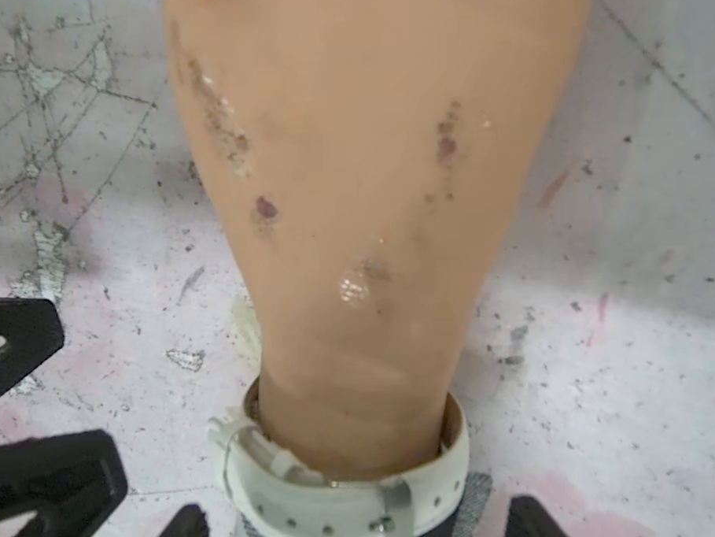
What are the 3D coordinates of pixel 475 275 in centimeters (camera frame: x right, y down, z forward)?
(2.4, 0.1, 10.8)

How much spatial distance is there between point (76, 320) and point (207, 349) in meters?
0.056

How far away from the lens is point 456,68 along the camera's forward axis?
93 millimetres

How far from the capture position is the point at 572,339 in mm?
139

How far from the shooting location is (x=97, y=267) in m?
0.184

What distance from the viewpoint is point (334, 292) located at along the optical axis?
10.4 cm

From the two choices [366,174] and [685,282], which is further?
[685,282]

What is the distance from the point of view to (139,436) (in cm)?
20.2

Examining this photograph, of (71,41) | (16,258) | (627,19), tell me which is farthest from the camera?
(16,258)

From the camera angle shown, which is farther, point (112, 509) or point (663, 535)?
point (663, 535)

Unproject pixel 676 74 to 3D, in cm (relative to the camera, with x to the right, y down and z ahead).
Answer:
(6.9, -4.0, 11.3)

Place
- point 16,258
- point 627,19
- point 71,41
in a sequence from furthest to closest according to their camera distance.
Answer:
point 16,258 → point 71,41 → point 627,19

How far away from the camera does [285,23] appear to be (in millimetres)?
98

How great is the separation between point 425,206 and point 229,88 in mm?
44

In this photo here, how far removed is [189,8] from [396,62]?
4.5 cm

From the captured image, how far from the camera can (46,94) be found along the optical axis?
0.169 m

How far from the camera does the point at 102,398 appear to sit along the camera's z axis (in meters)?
0.203

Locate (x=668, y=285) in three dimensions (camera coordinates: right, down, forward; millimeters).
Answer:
(74, 3, 128)

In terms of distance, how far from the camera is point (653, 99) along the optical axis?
11.6 cm

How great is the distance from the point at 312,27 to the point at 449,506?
94mm

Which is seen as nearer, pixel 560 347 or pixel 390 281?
pixel 390 281

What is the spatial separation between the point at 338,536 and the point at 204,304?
9.1 centimetres

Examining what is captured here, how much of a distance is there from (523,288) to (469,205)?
0.047 metres
